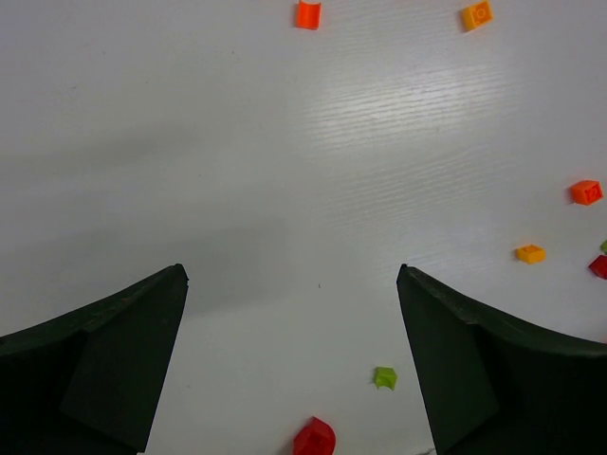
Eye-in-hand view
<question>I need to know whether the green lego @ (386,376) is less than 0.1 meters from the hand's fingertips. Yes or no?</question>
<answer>no</answer>
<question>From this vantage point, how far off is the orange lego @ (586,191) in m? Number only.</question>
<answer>0.316</answer>
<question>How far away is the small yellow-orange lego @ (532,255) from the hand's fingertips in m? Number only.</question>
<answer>0.267</answer>
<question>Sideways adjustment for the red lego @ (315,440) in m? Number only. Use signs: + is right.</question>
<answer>0.014</answer>
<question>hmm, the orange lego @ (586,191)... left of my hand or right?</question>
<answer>right</answer>
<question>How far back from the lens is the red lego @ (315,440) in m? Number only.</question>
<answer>0.342</answer>
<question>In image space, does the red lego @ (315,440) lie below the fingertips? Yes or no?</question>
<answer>yes</answer>
